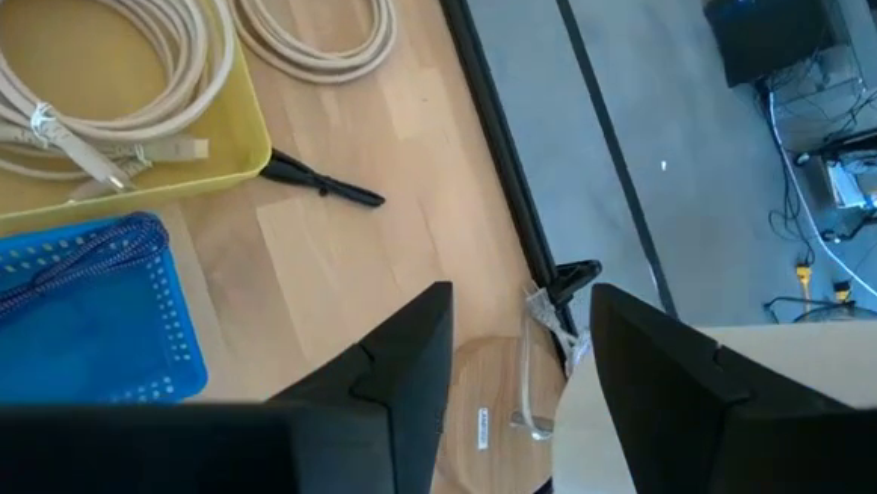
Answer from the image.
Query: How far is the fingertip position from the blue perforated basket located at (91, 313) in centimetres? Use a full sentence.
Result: Measured from the fingertips, the blue perforated basket located at (91, 313) is 32.6 centimeters away.
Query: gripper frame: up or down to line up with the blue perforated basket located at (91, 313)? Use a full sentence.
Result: In the gripper's frame, the vertical direction toward the blue perforated basket located at (91, 313) is down.
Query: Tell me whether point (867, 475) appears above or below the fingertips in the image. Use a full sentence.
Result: In the image, point (867, 475) is below the fingertips.
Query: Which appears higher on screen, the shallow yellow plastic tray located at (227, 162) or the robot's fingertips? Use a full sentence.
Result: In the image, the shallow yellow plastic tray located at (227, 162) appears higher than the robot's fingertips.
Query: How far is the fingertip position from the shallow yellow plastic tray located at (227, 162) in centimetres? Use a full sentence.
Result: Measured from the fingertips, the shallow yellow plastic tray located at (227, 162) is 33.4 centimeters away.
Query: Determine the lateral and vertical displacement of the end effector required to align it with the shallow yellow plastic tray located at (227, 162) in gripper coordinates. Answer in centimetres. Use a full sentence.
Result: The in-plane displacement from the gripper axis to the shallow yellow plastic tray located at (227, 162) amounts to 20.2 centimeters to the left and 3.4 centimeters down.
